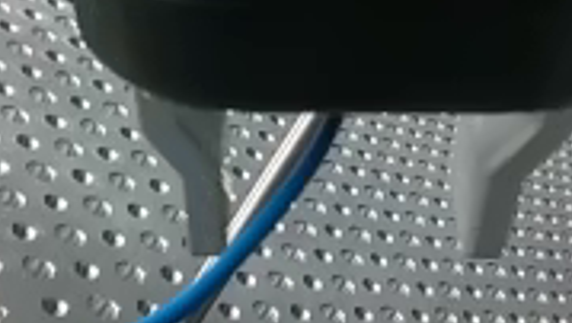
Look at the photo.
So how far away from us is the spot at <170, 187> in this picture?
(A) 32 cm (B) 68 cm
(A)
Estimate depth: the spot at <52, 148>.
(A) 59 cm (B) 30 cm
(B)
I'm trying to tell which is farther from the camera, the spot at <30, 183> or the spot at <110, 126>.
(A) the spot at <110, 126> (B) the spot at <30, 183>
(A)
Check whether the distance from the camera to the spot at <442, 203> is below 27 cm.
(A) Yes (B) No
(B)
